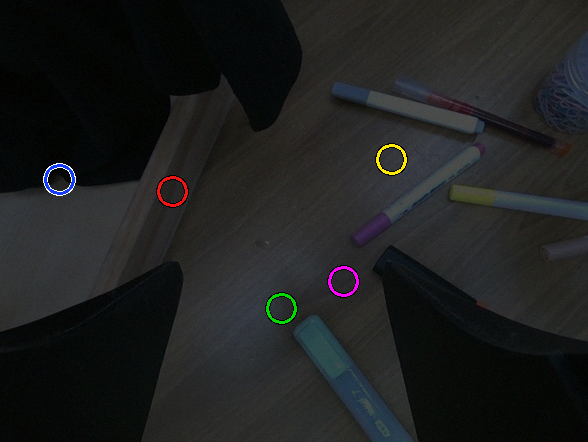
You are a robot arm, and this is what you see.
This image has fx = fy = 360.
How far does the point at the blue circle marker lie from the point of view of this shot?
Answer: It's roughly 12.4 in from the lens.
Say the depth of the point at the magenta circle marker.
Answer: Around 11.0 in.
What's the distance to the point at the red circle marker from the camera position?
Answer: It's roughly 10.8 in from the lens.
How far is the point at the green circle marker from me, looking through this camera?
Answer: The point at the green circle marker sits about 11.2 in away.
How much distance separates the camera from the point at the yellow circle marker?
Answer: Approximately 11.4 in.
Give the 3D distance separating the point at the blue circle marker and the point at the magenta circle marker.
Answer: 10.3 in or so.
